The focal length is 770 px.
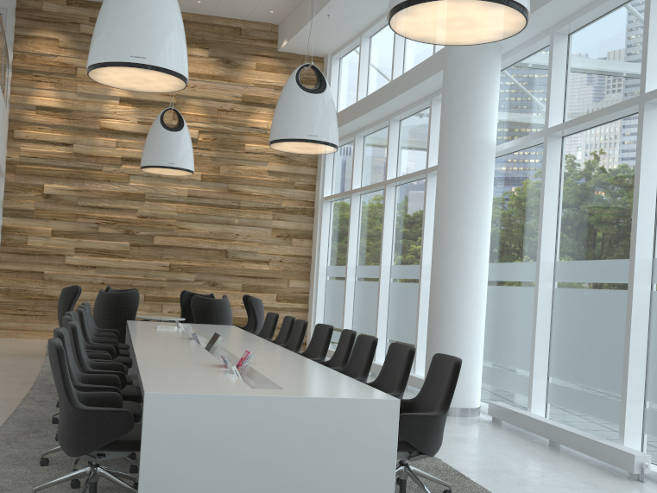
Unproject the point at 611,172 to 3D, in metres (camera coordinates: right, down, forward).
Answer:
(2.67, -0.69, 7.37)

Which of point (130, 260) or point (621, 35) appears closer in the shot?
point (621, 35)

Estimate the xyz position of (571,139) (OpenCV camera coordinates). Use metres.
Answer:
(2.51, -1.11, 8.12)

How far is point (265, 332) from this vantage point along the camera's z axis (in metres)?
10.6

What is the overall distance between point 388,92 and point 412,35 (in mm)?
6885

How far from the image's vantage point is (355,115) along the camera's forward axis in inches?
526

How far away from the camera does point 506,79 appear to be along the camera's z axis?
31.6ft

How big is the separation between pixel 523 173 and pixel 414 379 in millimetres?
3291

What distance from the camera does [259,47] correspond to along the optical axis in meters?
15.8

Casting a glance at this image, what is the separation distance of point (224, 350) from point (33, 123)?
966 cm

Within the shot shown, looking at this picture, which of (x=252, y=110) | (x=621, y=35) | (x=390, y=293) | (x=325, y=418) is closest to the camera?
(x=325, y=418)

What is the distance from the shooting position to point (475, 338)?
8.77 m

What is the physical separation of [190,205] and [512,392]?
859cm

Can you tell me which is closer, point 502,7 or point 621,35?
point 502,7

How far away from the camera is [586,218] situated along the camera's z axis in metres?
7.71

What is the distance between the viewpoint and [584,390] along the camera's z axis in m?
7.47

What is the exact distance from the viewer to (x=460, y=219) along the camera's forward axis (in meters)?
8.79

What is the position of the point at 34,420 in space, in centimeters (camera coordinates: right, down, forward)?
(-263, 156, 671)

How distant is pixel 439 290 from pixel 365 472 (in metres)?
4.59

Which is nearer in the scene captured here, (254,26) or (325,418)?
(325,418)

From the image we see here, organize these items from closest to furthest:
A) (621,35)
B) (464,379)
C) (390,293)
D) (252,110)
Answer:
(621,35)
(464,379)
(390,293)
(252,110)

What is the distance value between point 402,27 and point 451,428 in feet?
14.5

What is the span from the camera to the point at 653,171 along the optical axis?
6.71 meters
